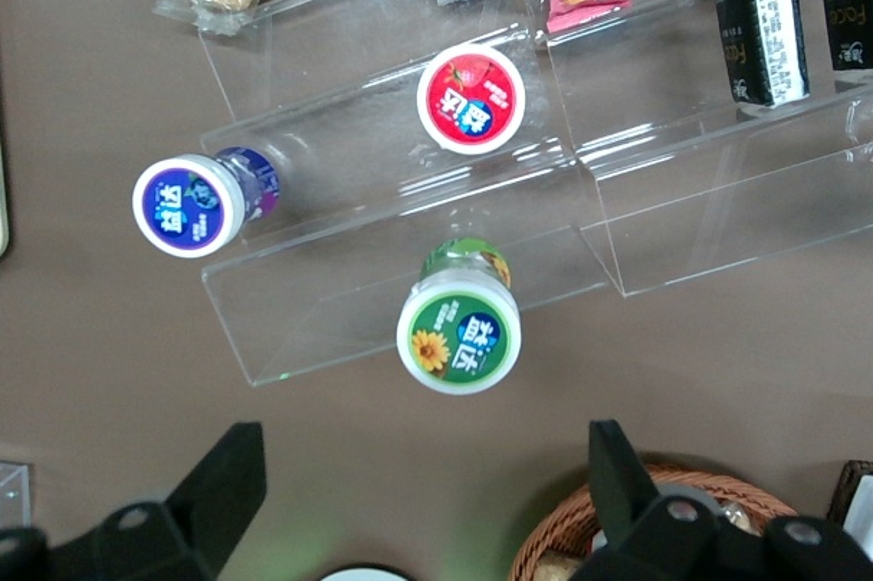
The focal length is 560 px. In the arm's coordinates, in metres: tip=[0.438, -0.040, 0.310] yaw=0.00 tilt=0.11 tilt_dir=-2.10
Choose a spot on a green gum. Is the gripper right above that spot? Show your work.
Green gum: at (460, 330)
Spot straight below the gripper: (455, 315)
Error right in the image ≈ 0.002 m
Error up in the image ≈ -0.007 m
Image right, in the arm's axes = (cos(yaw), sin(yaw)) = (cos(0.00), sin(0.00)) = (1.000, 0.000)
Image up, in the arm's axes = (-sin(yaw), cos(yaw)) = (0.000, 1.000)
Move = error right * image right + error up * image up = 0.002 * (1.000, 0.000) + (-0.007) * (0.000, 1.000) = (0.002, -0.007) m
Target = tip + move = (0.438, -0.040) + (0.002, -0.007) = (0.440, -0.047) m
Length of the move = sqrt(0.002^2 + (-0.007)^2) = 0.007 m
Lined up (within 0.02 m)? 0.007 < 0.02, so yes
